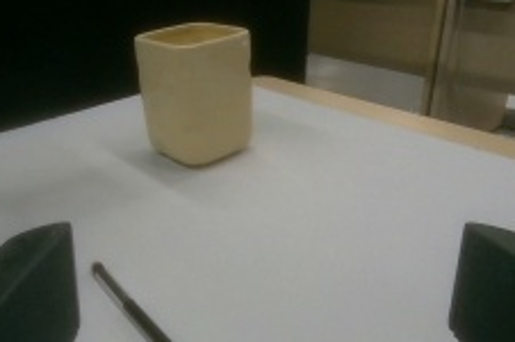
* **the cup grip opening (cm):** 9.9
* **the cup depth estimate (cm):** 40.0
